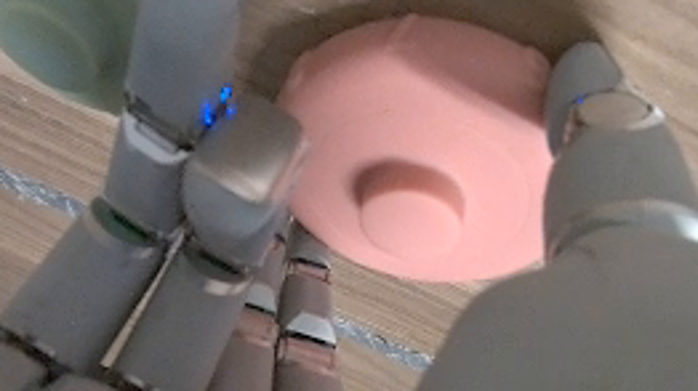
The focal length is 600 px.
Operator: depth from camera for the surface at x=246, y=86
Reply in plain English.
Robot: In camera coordinates, the surface at x=246, y=86 has a depth of 6.7 inches.
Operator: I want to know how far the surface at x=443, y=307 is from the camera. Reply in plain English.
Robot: The z-distance from the camera to the surface at x=443, y=307 is 9.4 inches.
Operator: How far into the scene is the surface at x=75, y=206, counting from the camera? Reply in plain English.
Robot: The z-distance from the camera to the surface at x=75, y=206 is 10.0 inches.
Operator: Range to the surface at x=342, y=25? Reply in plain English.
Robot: The distance between the lens and the surface at x=342, y=25 is 5.7 inches.
